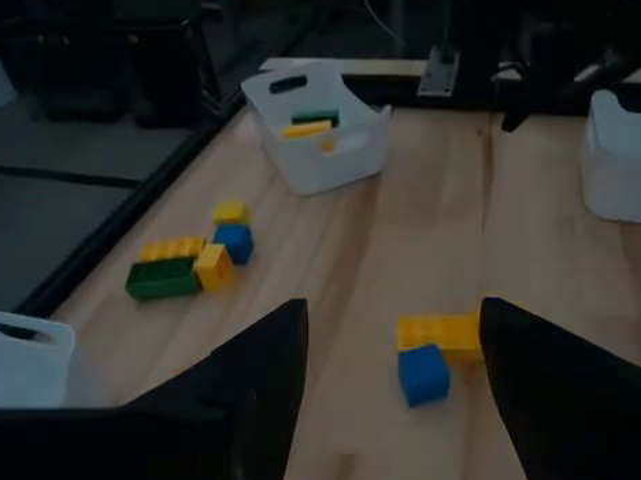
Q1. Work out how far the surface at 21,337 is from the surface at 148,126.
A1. About 2.504 m.

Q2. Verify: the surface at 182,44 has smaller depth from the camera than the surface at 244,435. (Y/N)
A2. N.

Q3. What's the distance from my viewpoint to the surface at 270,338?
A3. About 0.083 m.

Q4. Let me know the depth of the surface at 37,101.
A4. About 2.884 m.

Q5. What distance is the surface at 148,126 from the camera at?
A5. About 2.653 m.

